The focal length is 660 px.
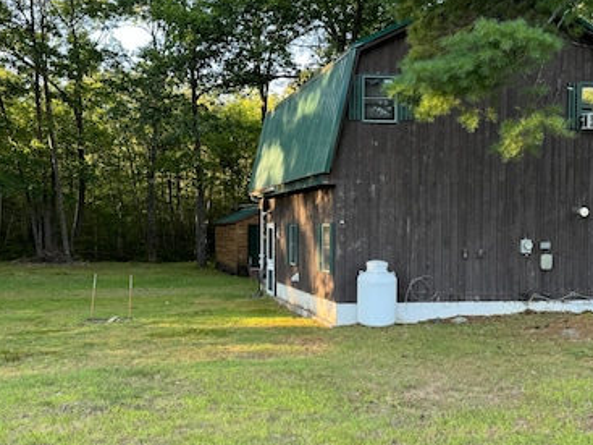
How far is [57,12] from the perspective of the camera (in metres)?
25.9

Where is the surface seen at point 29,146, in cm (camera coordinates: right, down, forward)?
(-1065, -303, 2626)

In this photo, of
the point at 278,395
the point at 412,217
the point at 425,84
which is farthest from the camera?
the point at 412,217

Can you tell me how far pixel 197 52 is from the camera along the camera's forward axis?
2392cm

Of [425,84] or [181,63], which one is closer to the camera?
[425,84]

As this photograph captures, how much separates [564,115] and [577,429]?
7405 mm

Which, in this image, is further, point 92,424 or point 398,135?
point 398,135

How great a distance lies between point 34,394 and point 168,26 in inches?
814

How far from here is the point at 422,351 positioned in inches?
298

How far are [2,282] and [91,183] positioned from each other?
10.5 meters

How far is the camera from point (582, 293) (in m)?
10.8

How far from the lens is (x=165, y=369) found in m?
6.57

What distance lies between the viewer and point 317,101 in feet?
38.2

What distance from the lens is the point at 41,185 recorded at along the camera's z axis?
83.3ft

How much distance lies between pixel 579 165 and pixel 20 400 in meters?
9.14

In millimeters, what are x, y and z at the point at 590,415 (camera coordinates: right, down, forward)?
(2159, 1413, 4822)

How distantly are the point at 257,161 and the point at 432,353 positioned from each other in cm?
1004

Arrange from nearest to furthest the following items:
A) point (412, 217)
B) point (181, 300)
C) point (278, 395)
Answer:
point (278, 395) < point (412, 217) < point (181, 300)

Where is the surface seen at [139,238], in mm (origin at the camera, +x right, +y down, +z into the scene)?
(-7432, 774, 31114)

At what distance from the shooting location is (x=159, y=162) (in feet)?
86.0

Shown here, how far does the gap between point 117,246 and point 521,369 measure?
26.3 m

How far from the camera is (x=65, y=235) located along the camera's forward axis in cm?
2570

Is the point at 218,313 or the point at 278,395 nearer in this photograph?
the point at 278,395
